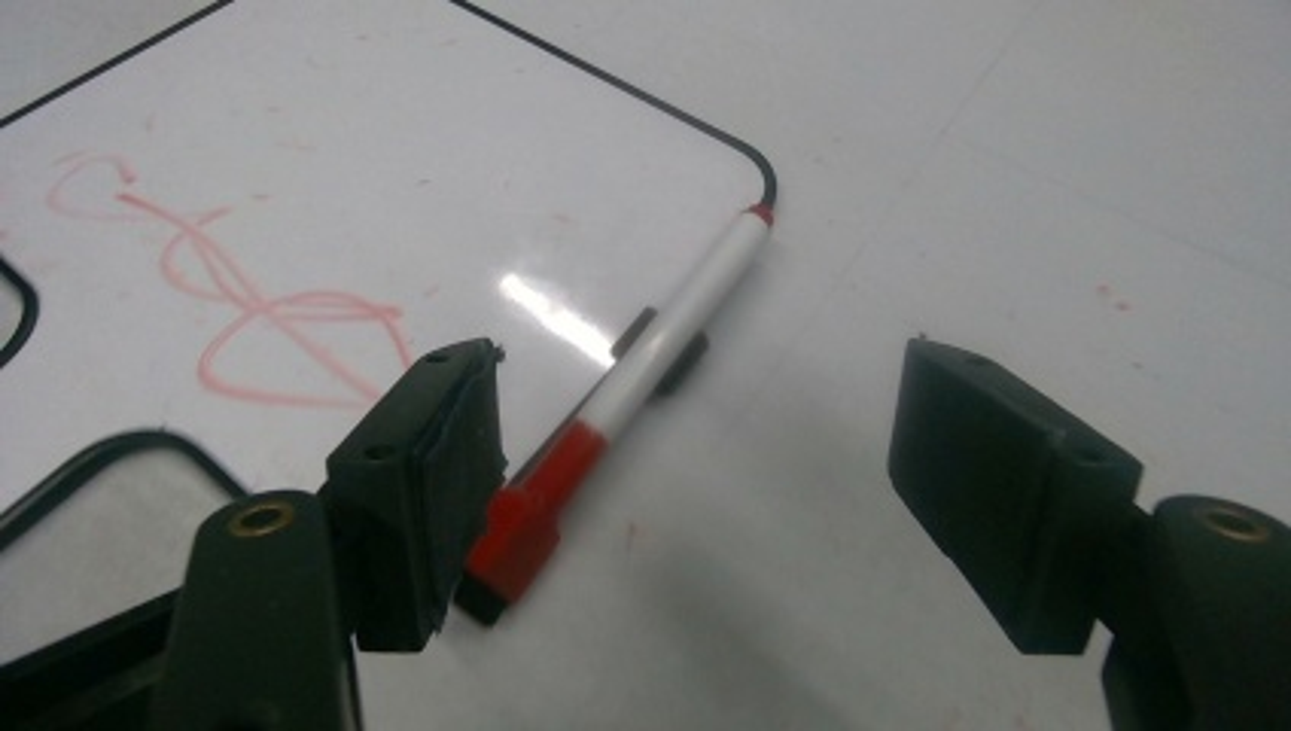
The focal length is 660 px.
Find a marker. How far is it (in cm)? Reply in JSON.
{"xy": [513, 549], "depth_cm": 13.3}
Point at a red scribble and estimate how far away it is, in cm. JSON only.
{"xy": [293, 312], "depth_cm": 17.0}
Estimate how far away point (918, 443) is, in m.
0.10
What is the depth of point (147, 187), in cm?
19.0
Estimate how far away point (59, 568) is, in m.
0.14
